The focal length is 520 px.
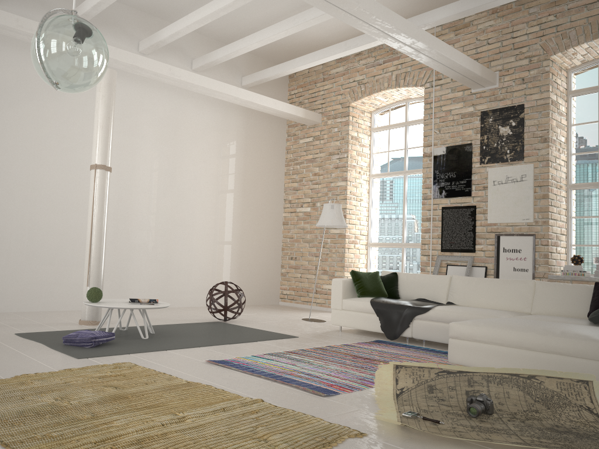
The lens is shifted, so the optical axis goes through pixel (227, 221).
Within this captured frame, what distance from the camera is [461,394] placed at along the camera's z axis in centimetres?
338

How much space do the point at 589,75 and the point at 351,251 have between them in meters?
4.32

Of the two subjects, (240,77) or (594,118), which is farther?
(240,77)

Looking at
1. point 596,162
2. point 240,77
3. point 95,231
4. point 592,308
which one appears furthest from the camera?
point 240,77

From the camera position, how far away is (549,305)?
17.8 ft

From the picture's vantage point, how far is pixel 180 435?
2.50 metres

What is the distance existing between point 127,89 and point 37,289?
11.0ft

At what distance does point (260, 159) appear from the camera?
10051mm

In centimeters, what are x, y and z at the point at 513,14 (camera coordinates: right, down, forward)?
(401, -291, 730)

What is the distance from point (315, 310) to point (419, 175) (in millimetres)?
2982

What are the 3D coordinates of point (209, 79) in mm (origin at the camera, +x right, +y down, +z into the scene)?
(-280, -2219, 8143)

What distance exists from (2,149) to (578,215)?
25.8 ft

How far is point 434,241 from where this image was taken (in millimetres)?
7926

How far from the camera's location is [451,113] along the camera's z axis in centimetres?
788

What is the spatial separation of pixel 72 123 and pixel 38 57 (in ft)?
14.9

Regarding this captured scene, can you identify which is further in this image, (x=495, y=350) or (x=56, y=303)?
(x=56, y=303)

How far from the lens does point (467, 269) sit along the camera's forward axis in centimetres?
742

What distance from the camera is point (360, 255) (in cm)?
946

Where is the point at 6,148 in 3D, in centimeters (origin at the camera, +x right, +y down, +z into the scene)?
(-298, -99, 703)

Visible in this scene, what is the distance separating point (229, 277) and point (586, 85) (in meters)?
6.15

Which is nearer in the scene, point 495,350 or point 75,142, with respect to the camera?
point 495,350

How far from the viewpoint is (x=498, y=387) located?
338 cm

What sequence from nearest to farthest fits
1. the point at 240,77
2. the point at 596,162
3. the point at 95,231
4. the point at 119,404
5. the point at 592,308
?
the point at 119,404, the point at 592,308, the point at 95,231, the point at 596,162, the point at 240,77
